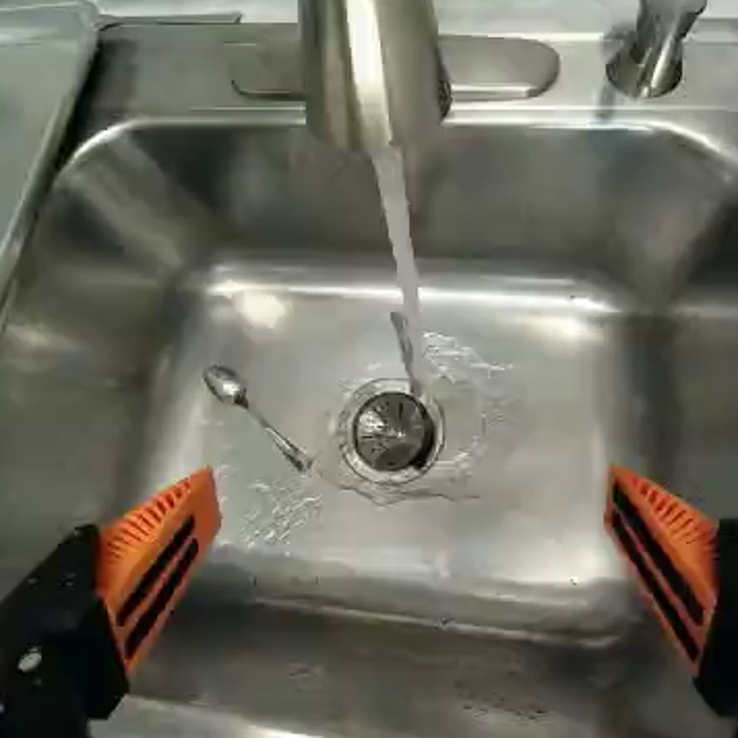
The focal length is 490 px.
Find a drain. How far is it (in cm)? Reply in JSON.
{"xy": [391, 433], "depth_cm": 53.1}
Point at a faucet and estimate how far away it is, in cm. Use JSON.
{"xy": [373, 60], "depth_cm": 15.8}
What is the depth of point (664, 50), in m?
0.338
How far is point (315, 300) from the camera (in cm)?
56.9
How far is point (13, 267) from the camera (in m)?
0.361
